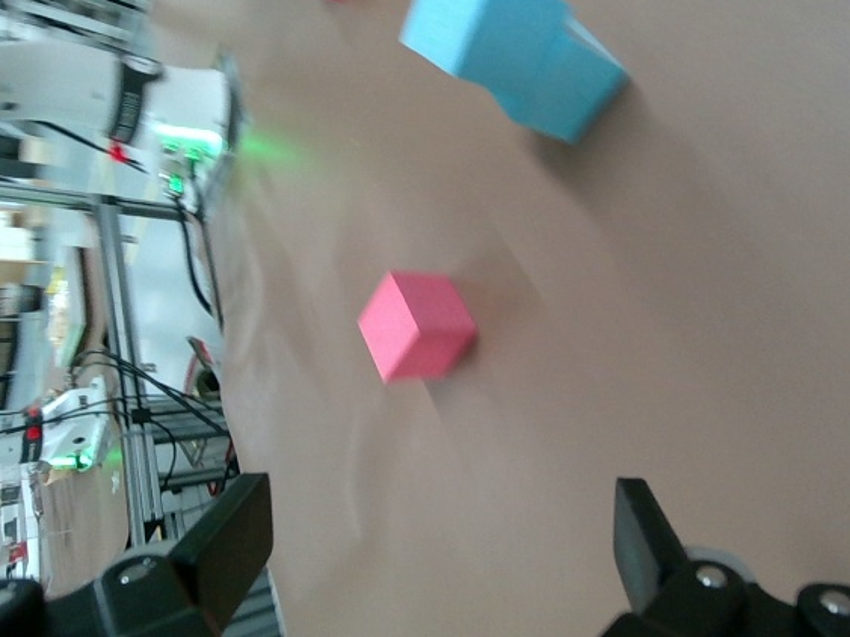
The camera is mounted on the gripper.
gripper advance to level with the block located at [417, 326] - 24.5 cm
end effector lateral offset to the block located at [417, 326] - left 3.5 cm
